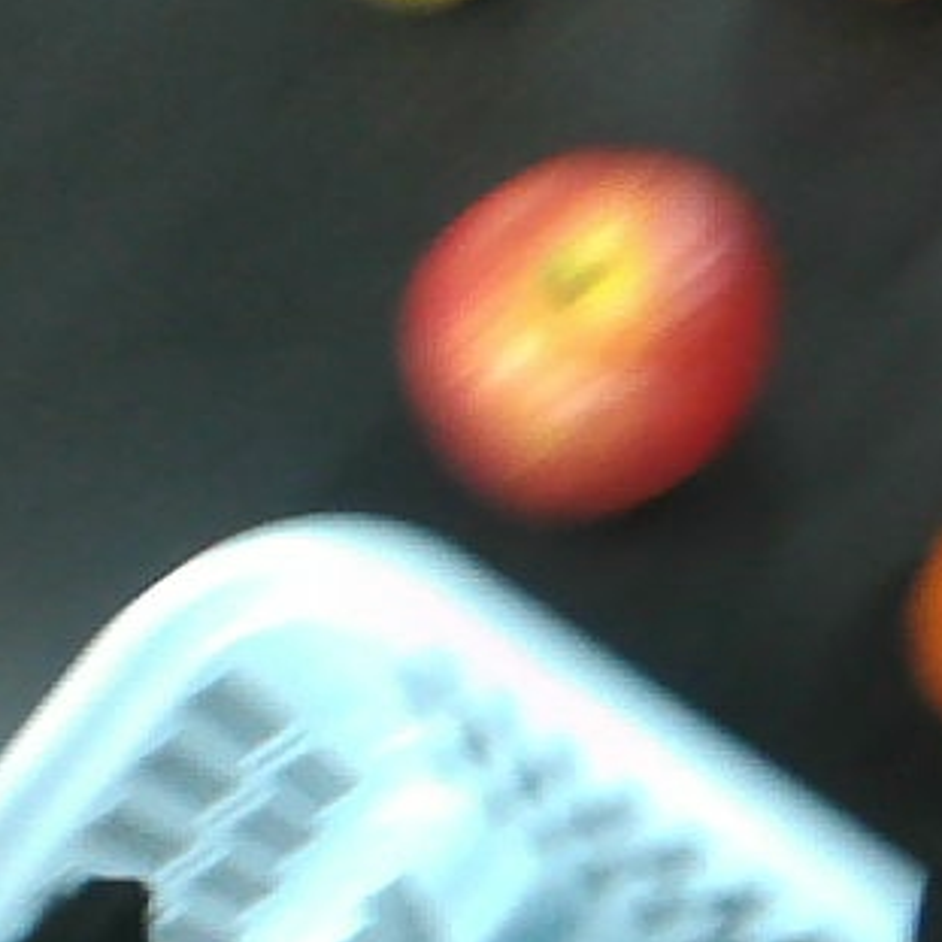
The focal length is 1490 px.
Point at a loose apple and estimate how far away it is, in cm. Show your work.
Pixel: (589, 328)
Endpoints: (510, 180), (682, 479)
Size in pixels = sqrt((682 - 510)^2 + (479 - 180)^2) = 345 px
Physical size: about 9.4 cm
Distance = focal length * physical size / size in pixels = 1490 * 9.4 / 345 = 40.6 cm
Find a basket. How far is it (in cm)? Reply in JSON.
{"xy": [319, 580], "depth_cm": 31.3}
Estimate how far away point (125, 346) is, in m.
0.510
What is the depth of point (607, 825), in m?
0.334
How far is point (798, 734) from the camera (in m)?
0.438
